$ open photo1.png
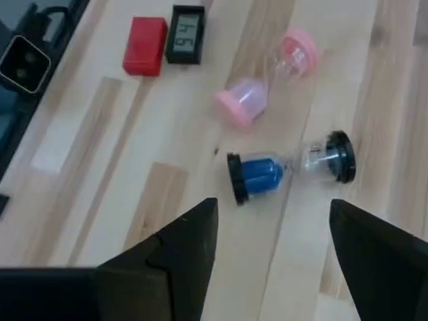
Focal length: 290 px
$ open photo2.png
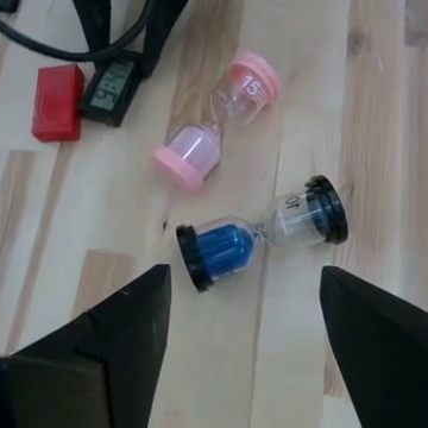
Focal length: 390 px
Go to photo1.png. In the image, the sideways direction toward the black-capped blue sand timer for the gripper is right.
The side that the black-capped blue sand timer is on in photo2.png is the right.
